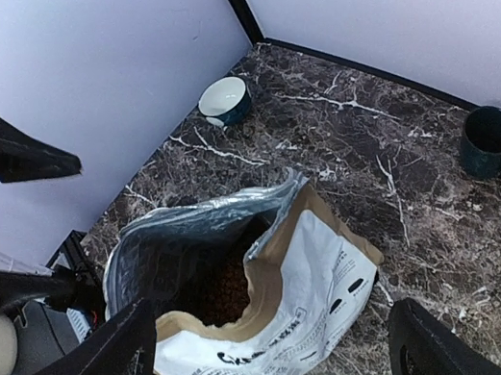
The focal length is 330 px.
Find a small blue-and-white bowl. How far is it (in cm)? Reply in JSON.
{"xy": [225, 103], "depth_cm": 67.2}
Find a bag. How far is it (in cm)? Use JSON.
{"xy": [309, 267], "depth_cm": 23.8}
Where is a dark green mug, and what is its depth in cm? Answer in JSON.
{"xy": [489, 135], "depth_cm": 45.3}
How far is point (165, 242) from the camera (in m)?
0.291
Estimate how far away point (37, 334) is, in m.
0.580
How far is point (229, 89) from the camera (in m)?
0.693
